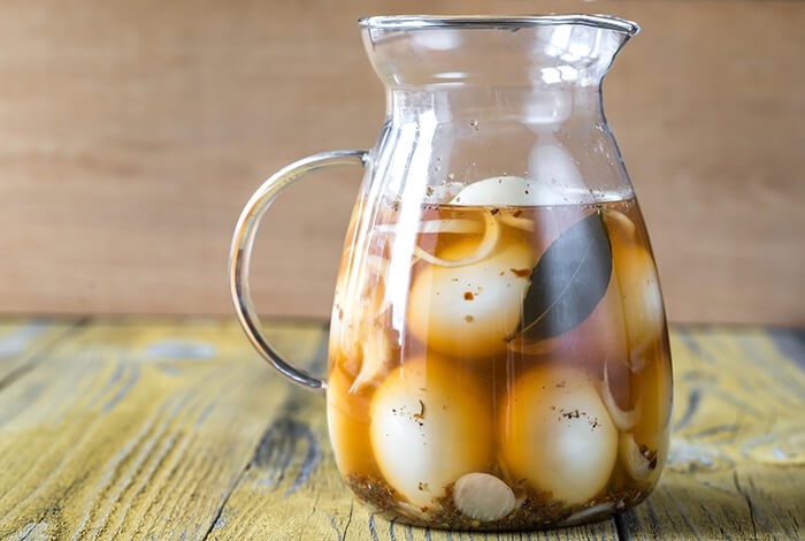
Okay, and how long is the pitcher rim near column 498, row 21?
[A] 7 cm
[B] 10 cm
B
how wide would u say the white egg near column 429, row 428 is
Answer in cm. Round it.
4 cm.
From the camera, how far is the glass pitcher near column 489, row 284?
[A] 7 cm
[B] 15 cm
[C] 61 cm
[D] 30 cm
C
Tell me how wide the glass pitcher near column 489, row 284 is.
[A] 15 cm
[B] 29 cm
A
